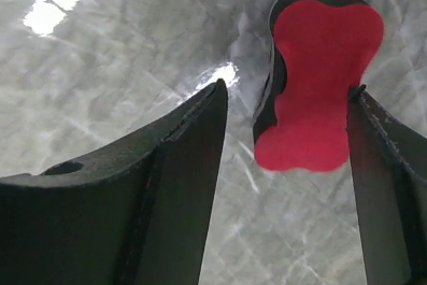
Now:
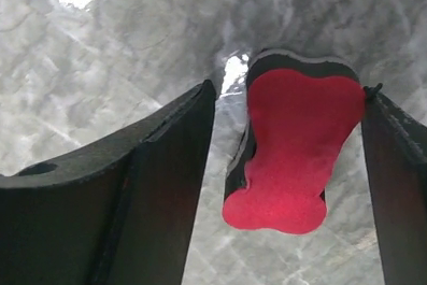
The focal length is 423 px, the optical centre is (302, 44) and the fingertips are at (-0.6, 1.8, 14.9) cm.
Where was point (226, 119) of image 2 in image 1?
[239, 107]
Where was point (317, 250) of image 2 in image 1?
[321, 233]
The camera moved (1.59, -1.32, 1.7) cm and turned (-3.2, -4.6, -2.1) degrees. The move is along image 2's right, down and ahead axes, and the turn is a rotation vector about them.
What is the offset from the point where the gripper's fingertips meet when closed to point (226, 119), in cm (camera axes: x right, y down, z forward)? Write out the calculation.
Same point in image 1: (239, 107)
Lens distortion: small
Without the rotation = (239, 107) rotated by (3.2, 4.6, 2.1) degrees = (272, 81)
Disparity in x = 272 - 226 = 46 px
Pixels from centre = 272 - 302 = -30 px
Depth = (focal length * move right - pixels from centre * move ahead) / disparity = (423 * 1.59 - (-30) * 1.7) / 46 = (672.57 - (-51)) / 46 = 723.57 / 46 = 15.7 cm
Right of the camera = (x - centre x) * depth / focal length = (226 - 302) * 15.7 / 423 = -2.8 cm
Down from the camera = (y - centre y) * depth / focal length = (119 - 44) * 15.7 / 423 = 2.8 cm
Offset = (right, down, depth) - fingertips = (-2.8, 2.8, 15.7) - (-0.6, 1.8, 14.9) = (-2.2, 1.0, 0.8) cm
Between the fingers? maybe
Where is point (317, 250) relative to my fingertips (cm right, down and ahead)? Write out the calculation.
Same point in image 1: (321, 233)
Lens distortion: small
Without the rotation = (321, 233) rotated by (3.2, 4.6, 2.1) degrees = (348, 208)
Disparity in y = 208 - 250 = -42 px
Pixels from centre = 208 - 44 = 164 px
Depth = (focal length * move down - pixels from centre * move ahead) / disparity = (423 * (-1.32) - 164 * 1.7) / (-42) = (-558.36 - 278.8) / (-42) = -837.16 / (-42) = 19.9 cm
Right of the camera = (x - centre x) * depth / focal length = (317 - 302) * 19.9 / 423 = 0.7 cm
Down from the camera = (y - centre y) * depth / focal length = (250 - 44) * 19.9 / 423 = 9.7 cm
Offset = (right, down, depth) - fingertips = (0.7, 9.7, 19.9) - (-0.6, 1.8, 14.9) = (1.3, 7.9, 5.0) cm
Between the fingers? no
